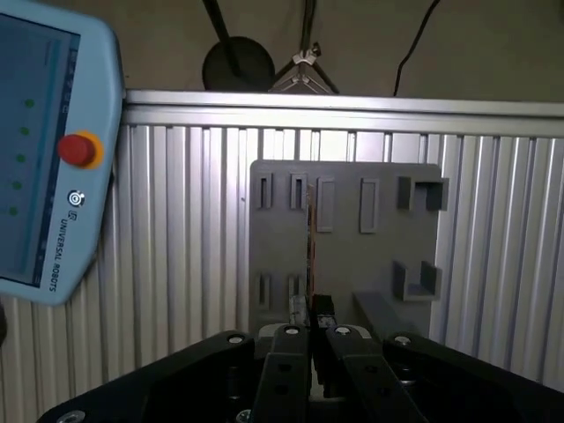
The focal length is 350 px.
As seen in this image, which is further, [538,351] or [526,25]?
[526,25]

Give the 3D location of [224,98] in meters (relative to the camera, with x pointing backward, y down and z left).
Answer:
(-0.372, -0.125, 0.062)

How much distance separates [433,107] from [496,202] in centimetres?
12.8

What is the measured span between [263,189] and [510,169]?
27.4 cm

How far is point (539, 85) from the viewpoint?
1114mm

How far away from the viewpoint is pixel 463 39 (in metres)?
1.10

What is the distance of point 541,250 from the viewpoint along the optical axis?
391 mm

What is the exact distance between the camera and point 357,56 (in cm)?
110.3

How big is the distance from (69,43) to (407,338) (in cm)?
38.2

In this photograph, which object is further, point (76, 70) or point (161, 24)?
point (161, 24)

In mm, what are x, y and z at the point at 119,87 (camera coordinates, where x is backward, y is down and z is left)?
(-335, -124, 158)

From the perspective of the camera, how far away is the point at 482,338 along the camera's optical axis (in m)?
0.40

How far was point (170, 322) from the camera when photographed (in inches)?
15.87

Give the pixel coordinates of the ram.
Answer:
[310,231]

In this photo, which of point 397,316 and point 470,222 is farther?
point 470,222

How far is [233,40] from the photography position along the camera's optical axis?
1097 mm

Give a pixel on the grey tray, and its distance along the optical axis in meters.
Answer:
(379, 251), 0.385 meters

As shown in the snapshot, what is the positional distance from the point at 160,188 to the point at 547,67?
1303 millimetres

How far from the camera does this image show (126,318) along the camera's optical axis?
0.40 meters
